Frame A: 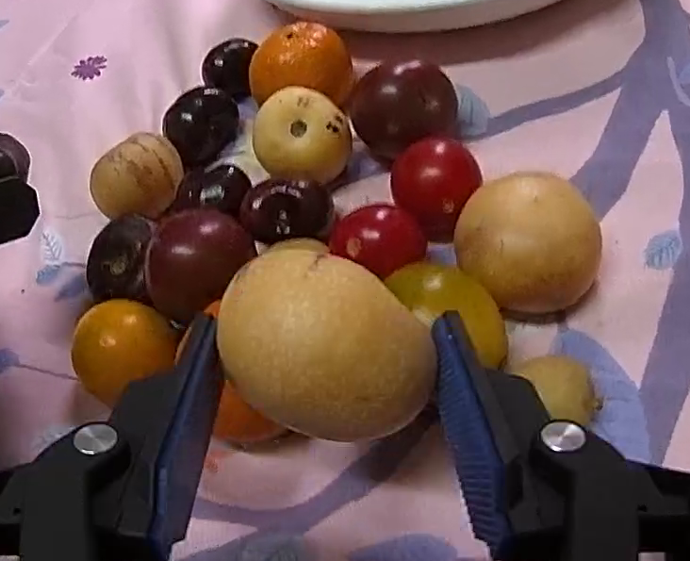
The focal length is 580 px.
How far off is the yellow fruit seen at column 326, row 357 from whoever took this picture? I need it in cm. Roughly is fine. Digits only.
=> 10
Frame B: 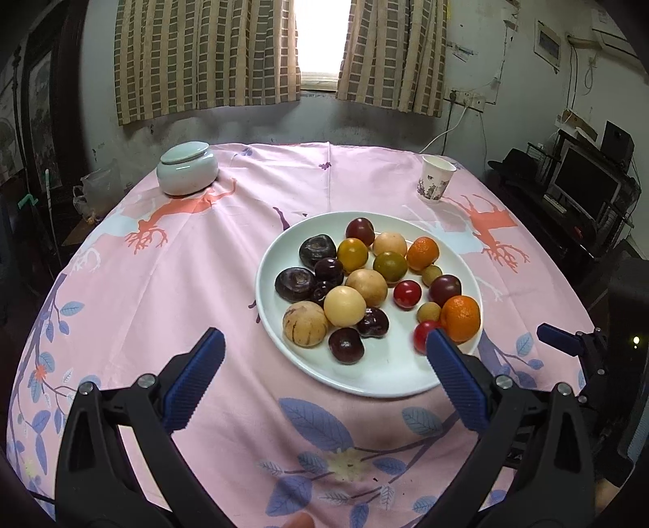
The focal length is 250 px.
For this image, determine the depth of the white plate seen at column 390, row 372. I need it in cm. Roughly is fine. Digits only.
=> 21
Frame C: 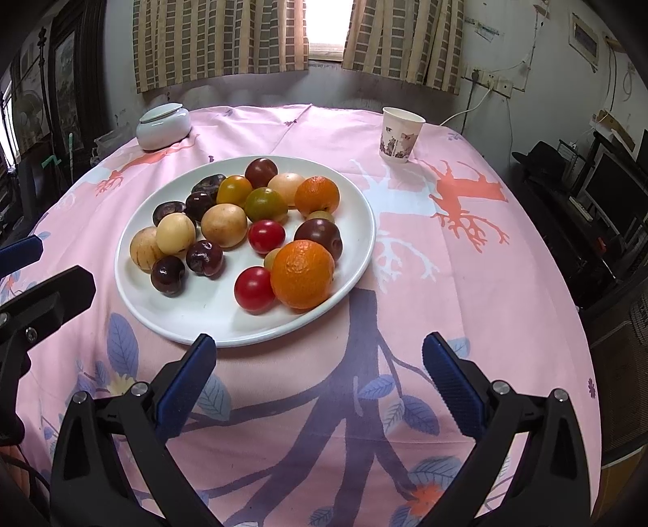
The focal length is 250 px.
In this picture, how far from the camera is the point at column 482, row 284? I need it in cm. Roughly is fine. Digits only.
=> 21
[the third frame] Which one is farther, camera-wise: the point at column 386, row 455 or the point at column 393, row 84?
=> point at column 393, row 84
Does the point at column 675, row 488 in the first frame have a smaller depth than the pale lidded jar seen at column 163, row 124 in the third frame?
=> yes
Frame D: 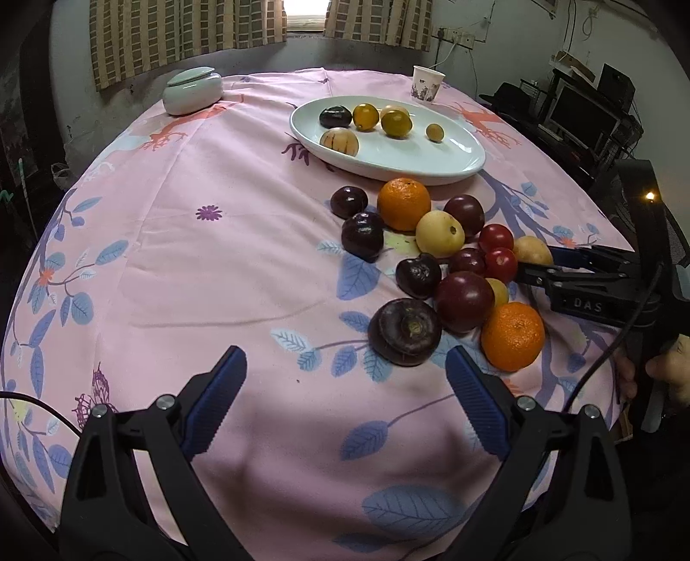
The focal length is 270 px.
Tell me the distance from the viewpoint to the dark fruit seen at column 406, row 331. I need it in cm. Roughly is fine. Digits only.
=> 15
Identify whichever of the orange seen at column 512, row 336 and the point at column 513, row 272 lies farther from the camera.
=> point at column 513, row 272
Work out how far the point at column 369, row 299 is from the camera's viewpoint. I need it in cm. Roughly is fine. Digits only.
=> 18
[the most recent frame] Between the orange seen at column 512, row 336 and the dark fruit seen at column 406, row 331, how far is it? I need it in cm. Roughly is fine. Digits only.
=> 7
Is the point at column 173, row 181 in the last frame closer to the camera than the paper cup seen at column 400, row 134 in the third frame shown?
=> yes
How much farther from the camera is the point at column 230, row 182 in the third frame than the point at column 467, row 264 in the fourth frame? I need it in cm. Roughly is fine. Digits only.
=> 7
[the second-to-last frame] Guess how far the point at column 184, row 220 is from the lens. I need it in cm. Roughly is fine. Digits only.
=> 19
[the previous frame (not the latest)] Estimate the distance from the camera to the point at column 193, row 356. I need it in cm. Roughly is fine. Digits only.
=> 9
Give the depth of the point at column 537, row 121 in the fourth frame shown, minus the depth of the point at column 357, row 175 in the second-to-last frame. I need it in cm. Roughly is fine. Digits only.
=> 56
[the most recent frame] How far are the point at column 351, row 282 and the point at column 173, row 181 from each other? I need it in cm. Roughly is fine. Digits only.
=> 24
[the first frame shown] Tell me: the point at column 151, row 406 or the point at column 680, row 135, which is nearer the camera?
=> point at column 151, row 406
